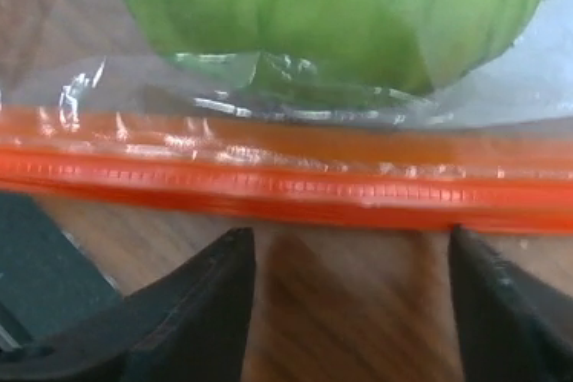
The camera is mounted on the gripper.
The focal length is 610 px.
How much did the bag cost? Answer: Can't tell from the photo.
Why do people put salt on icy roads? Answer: Salt lowers the freezing point of water, which helps melt the ice.
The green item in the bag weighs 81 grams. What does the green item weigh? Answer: It weighs 81 grams.
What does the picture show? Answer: A clear plastic bag with an orange zip strip and something green inside lies on a wood-look surface, with two dark gripper fingers in front of it.
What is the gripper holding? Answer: Nothing; its fingers are open.
